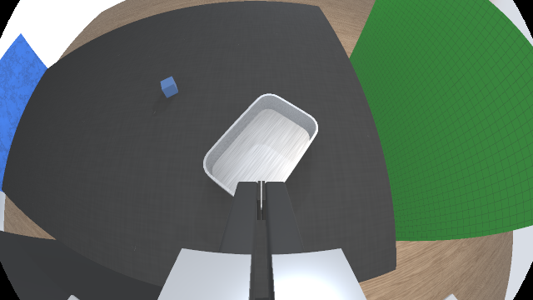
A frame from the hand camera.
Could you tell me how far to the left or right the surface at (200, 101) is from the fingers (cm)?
12.7 to the left
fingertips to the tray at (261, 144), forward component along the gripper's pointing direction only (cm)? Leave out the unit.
19.7
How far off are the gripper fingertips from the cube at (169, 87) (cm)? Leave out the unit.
33.3
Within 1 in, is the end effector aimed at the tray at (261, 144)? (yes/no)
yes
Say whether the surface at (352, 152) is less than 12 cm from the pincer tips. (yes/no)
no
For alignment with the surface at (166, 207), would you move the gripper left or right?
left
